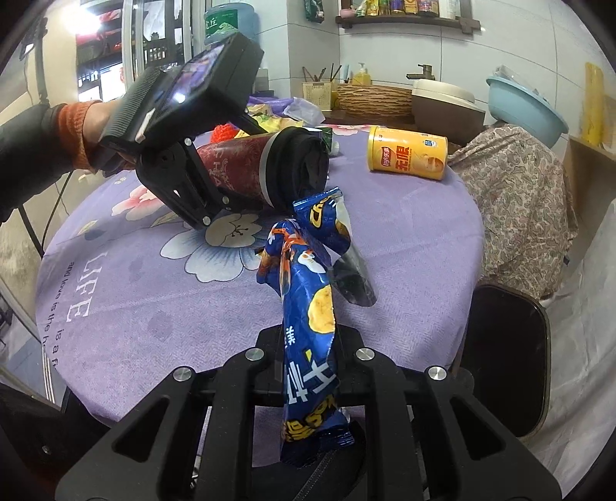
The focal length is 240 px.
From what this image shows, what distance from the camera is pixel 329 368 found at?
63mm

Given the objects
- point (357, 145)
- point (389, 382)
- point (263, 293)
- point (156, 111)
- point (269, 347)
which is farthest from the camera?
point (357, 145)

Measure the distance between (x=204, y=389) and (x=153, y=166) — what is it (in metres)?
0.152

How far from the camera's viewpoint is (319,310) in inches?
2.79

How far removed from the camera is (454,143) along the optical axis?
22.43 inches

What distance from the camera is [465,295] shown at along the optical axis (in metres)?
0.157

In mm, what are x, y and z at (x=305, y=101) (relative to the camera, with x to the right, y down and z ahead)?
(-4, -226, 313)

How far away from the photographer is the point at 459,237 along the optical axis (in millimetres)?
203

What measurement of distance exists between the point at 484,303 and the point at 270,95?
1.157 m

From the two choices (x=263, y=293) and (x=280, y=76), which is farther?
(x=280, y=76)

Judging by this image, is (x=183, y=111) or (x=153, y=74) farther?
(x=153, y=74)

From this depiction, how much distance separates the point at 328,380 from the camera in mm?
63

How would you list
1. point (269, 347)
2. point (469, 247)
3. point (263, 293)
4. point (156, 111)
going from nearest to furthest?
point (269, 347), point (156, 111), point (263, 293), point (469, 247)

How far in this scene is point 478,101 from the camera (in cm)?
70.4

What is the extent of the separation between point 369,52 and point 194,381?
4.675 feet

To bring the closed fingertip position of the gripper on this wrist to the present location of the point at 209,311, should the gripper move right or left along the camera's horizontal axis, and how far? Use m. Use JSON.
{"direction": "left", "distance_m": 0.070}

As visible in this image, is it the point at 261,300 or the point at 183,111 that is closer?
the point at 183,111

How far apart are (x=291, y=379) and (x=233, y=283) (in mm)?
121

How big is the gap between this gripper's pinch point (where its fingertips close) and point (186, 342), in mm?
84

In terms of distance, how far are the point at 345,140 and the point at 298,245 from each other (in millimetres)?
409

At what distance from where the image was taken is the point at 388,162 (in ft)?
0.974

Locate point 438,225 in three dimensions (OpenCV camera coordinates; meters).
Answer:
(0.135, -0.025, 0.219)

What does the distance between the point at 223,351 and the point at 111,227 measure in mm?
276

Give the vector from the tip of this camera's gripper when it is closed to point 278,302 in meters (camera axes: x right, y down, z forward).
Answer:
(-0.022, -0.001, 0.029)

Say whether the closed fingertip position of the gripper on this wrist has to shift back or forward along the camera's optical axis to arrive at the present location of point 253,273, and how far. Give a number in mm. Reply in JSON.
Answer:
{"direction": "forward", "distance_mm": 51}

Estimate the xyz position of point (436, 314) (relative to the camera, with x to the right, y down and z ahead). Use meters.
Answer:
(0.089, 0.045, 0.143)

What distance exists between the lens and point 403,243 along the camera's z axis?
200 millimetres
